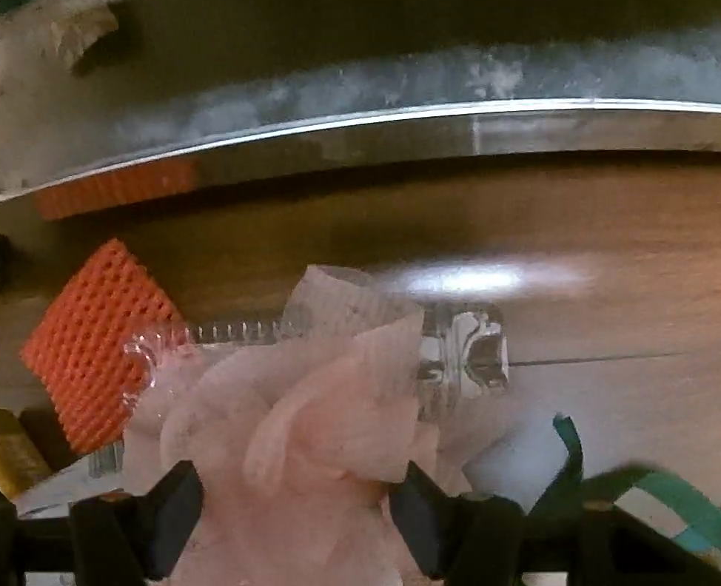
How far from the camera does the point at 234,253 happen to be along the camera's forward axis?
0.278 metres

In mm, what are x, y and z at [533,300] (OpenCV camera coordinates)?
(81, 3, 249)

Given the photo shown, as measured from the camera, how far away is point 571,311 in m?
0.245

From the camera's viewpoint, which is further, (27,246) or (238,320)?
(27,246)

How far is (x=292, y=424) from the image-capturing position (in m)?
0.140

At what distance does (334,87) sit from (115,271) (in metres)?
0.181

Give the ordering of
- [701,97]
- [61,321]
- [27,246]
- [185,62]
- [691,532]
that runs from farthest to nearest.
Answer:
[27,246]
[61,321]
[691,532]
[185,62]
[701,97]

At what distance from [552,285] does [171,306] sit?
192 millimetres

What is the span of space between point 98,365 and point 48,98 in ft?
0.480

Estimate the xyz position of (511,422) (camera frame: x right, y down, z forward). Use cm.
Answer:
(7.0, 5.7, 24.1)

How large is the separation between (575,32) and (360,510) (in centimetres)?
15.7

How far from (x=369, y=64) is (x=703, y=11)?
12.2 centimetres

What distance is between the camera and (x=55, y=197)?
190mm

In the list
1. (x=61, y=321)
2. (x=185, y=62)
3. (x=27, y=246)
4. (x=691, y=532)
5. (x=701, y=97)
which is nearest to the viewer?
(x=701, y=97)

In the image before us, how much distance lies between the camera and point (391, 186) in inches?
10.63

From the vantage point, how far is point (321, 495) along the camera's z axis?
135 millimetres

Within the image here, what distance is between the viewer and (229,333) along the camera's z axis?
0.886 feet

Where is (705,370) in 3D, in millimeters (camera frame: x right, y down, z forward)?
(169, 33, 228)

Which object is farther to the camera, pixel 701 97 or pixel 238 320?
pixel 238 320

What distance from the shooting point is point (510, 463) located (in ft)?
0.778

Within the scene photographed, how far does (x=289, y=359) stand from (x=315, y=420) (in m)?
0.022

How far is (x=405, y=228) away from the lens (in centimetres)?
26.5

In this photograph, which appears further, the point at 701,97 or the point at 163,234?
the point at 163,234
